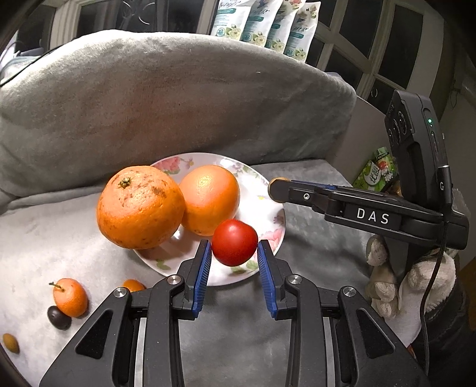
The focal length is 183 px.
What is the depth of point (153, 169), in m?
0.133
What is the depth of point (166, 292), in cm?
6.9
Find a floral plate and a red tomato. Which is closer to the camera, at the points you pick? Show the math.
Floral plate: pixel (269, 205), depth ≈ 21.6 cm
Red tomato: pixel (234, 243), depth ≈ 11.0 cm
Compare the depths: 11.0 < 21.6
Closer: red tomato
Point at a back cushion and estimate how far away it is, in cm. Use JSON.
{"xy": [166, 101], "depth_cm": 16.9}
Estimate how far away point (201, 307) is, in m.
0.073
